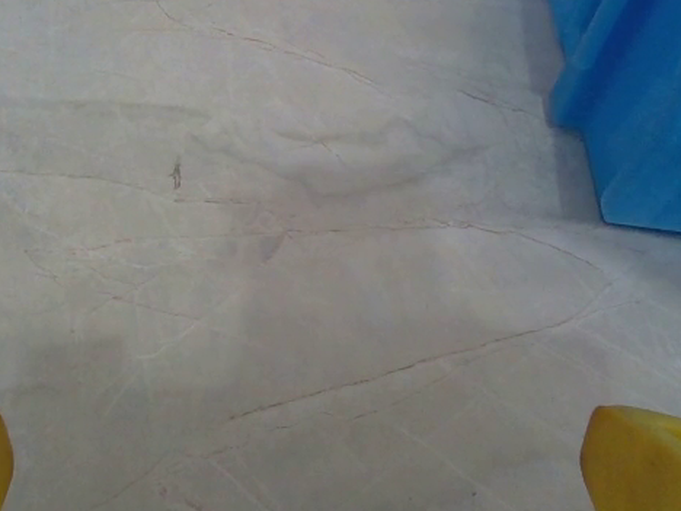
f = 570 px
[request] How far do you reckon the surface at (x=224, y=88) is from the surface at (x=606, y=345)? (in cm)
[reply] About 15.3 centimetres
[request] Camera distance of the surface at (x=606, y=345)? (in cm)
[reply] About 16.7 centimetres
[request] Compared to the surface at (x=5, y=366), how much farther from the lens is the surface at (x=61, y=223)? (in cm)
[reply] About 2.6 centimetres
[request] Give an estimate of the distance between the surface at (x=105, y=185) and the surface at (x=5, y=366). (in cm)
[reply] About 6.4 centimetres
